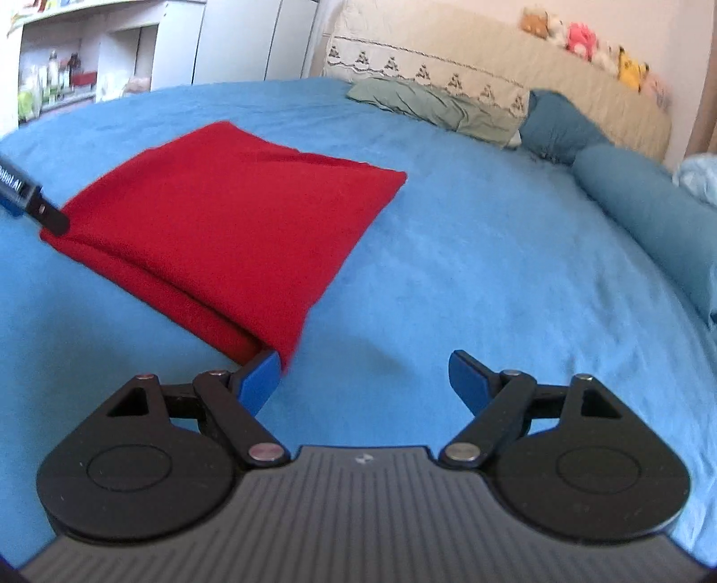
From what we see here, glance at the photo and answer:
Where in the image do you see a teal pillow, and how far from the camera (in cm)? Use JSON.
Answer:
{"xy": [560, 126], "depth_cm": 116.3}

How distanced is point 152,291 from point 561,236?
508 millimetres

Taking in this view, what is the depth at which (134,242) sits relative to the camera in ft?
0.54

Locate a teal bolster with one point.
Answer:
(650, 211)

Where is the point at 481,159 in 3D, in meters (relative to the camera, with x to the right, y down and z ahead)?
(0.289, -0.308, 0.750)

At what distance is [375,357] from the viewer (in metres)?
0.18

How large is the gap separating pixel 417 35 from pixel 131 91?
1276mm

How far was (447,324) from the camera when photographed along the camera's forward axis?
215 millimetres

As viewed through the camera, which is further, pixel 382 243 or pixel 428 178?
pixel 428 178

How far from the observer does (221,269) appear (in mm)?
169

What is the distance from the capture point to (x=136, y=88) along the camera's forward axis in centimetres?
72.7

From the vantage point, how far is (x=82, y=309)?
0.14 m

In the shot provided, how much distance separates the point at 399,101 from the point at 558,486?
1.26 m

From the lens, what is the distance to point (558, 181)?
868 millimetres

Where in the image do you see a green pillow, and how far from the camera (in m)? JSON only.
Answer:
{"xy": [430, 106], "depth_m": 1.079}

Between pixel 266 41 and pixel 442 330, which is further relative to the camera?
pixel 266 41

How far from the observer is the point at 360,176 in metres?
0.31

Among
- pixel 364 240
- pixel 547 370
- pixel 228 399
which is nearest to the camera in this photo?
pixel 228 399

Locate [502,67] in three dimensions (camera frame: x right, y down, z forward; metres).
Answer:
(0.648, -1.019, 1.232)

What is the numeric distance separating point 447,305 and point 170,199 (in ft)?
0.70

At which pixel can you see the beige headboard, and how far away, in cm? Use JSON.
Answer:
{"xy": [493, 63], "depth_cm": 123.4}
